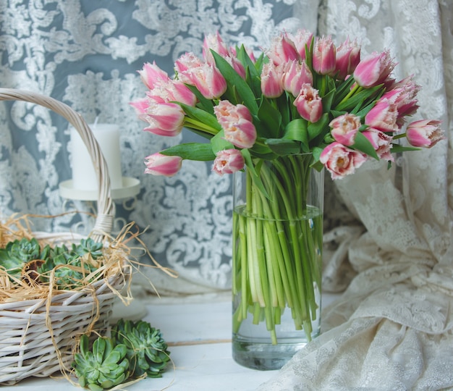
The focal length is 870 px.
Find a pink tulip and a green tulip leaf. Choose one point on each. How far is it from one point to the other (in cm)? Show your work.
Pink tulip: pixel (341, 160), depth ≈ 91.5 cm
Green tulip leaf: pixel (236, 83), depth ≈ 97.8 cm
Offset across the image ≈ 14.0 cm
Depth offset = 97.8 − 91.5 = 6.3 cm
Straight-line distance = √(offset across the image² + depth offset²) = √(14.0² + 6.3²) = 15.4 cm
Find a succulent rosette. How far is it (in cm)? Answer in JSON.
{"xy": [142, 347], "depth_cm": 105.4}
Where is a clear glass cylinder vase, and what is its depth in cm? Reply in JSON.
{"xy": [276, 260], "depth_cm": 103.7}
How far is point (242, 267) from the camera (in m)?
1.063
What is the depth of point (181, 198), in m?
1.330
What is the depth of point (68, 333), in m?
1.030
